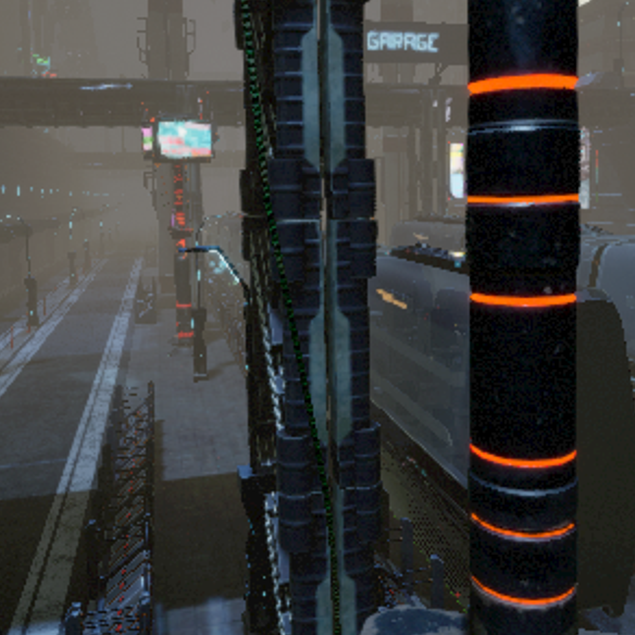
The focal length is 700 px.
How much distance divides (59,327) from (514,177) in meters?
36.4

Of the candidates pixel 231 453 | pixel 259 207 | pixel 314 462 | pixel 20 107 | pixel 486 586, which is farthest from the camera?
pixel 20 107

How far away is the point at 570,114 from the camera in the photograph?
158cm

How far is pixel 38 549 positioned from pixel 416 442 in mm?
7207

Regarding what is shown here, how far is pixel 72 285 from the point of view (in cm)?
5183

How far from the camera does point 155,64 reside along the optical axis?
4357cm

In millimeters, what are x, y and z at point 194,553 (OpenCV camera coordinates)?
(-2161, 4137, 12932)

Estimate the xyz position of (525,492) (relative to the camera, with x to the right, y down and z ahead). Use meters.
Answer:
(0.51, 0.41, 1.71)

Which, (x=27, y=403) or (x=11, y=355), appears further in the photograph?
(x=11, y=355)

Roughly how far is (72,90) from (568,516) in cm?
3594

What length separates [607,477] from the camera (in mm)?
10437

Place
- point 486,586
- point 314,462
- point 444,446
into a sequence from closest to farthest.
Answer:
point 486,586 → point 314,462 → point 444,446

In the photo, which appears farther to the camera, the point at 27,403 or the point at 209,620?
the point at 27,403

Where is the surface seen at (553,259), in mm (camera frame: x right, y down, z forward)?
(556, -140, 1609)

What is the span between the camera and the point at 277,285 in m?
8.39

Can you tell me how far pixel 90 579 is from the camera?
11465 millimetres

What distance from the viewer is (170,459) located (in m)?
17.4

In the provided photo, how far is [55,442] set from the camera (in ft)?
61.9

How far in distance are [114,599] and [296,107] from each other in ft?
25.7

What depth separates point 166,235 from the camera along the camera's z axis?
45653 mm

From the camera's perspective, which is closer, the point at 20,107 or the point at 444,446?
the point at 444,446

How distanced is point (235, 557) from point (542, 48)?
12.3 meters

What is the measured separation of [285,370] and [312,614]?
9.12 ft
